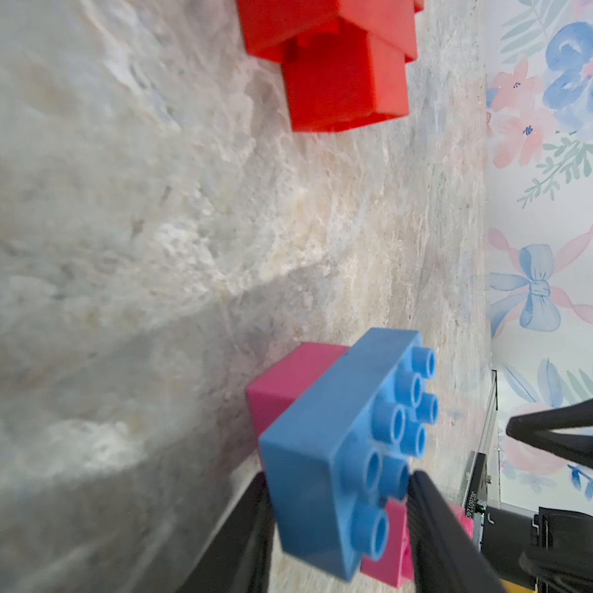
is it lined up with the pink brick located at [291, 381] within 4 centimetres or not Yep
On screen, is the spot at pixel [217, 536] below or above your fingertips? The spot at pixel [217, 536] appears below the fingertips in the photo.
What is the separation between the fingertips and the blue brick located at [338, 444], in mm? Measured from the fingertips, the blue brick located at [338, 444] is 30 millimetres away.
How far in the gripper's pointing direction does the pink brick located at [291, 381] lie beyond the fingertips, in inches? The gripper's remaining advance to be level with the pink brick located at [291, 381] is 0.5 inches.
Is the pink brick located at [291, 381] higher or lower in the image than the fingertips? The pink brick located at [291, 381] is higher in the image.
